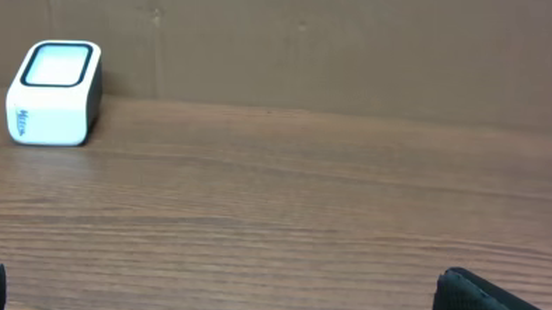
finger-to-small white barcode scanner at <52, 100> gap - 44.1 cm
